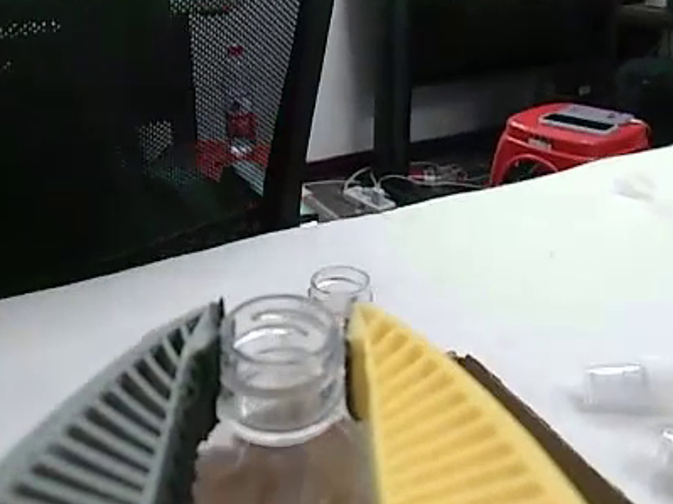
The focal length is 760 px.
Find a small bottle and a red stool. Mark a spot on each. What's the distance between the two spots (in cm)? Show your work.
Small bottle: at (242, 123), depth ≈ 69.8 cm
Red stool: at (557, 137), depth ≈ 178.2 cm
Difference across the image ≈ 64.7 cm
Depth difference = 178.2 − 69.8 = 108.4 cm
Distance = √(difference across the image² + depth difference²) = √(64.7² + 108.4²) = 126.2 cm
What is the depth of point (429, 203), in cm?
58.2
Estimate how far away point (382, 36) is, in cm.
253.2
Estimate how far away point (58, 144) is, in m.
0.638
